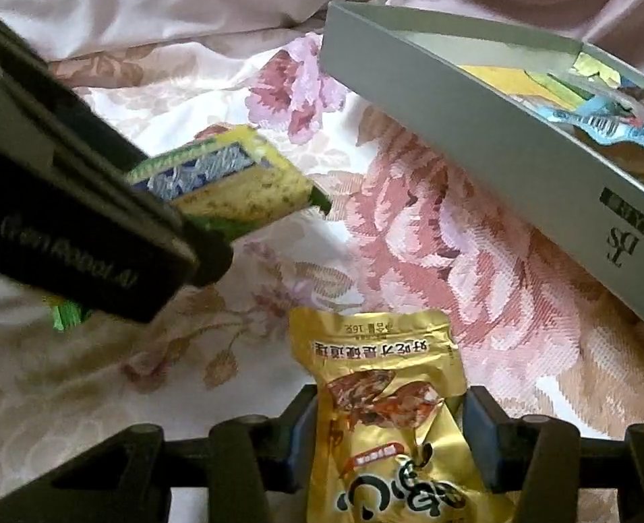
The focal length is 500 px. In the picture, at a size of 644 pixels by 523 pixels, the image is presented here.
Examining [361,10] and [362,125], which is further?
[362,125]

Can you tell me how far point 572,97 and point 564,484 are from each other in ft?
1.033

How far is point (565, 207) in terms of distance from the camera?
0.139m

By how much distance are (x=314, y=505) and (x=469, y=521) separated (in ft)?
0.128

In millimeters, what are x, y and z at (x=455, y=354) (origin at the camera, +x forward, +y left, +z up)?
(146, -40, -28)

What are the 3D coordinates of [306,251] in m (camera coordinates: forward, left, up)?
(0.224, 0.007, 0.004)

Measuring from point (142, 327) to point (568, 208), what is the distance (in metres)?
0.153

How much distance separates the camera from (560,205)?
140 millimetres

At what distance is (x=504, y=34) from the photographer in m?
0.298

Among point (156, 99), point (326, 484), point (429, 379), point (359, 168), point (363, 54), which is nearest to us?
point (326, 484)

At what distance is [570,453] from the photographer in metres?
0.074

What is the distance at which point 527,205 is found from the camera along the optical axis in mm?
152

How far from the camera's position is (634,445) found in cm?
7.4

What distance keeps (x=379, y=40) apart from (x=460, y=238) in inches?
3.71

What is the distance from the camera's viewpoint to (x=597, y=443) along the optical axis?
0.083 m

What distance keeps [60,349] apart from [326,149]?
7.29 inches

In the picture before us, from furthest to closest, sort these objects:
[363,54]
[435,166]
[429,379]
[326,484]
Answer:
[435,166]
[363,54]
[429,379]
[326,484]

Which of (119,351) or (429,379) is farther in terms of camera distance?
(119,351)

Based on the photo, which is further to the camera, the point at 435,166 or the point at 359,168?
the point at 359,168

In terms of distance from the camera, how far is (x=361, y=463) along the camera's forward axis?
0.122 m

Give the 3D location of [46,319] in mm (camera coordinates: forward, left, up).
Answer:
(170, 106, -21)

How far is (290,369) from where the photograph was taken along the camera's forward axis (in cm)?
17.3

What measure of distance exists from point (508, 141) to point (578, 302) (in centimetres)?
6.9
